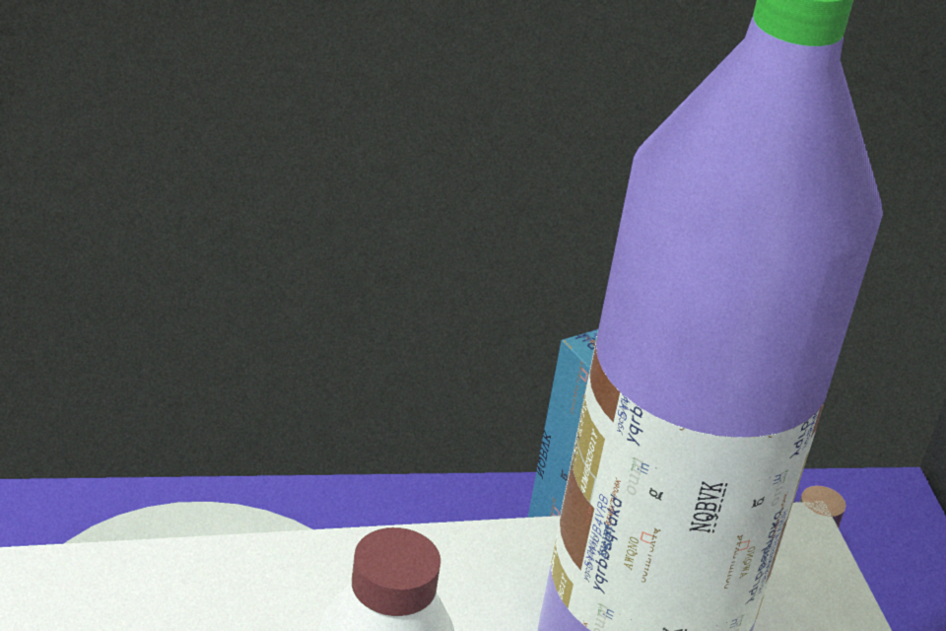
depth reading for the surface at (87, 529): 1.01 m
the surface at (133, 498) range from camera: 1.06 m
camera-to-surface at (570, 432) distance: 0.96 m
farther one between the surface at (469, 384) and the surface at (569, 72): The surface at (569, 72)
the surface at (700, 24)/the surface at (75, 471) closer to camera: The surface at (75, 471)
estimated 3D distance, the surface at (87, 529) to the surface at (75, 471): 0.99 m
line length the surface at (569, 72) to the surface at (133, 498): 1.95 m
